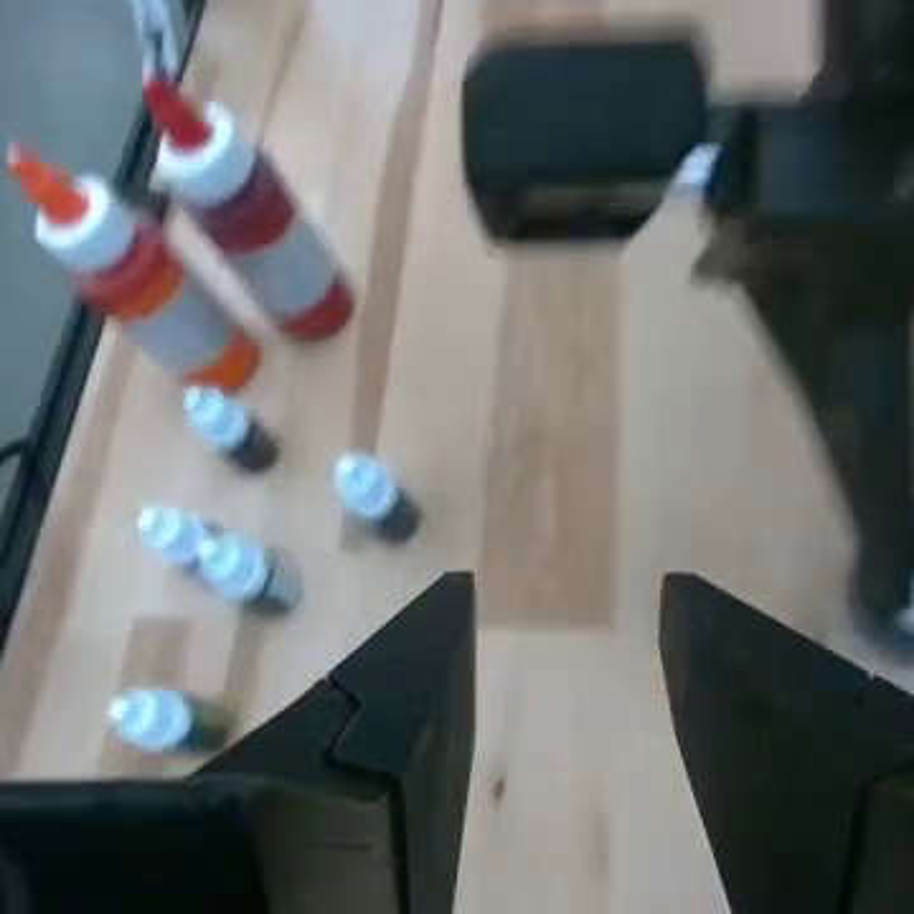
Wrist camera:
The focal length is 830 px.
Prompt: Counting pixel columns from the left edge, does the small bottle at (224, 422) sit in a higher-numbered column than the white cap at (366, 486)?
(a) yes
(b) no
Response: b

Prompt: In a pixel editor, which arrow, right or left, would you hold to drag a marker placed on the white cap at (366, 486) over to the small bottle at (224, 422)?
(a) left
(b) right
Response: a

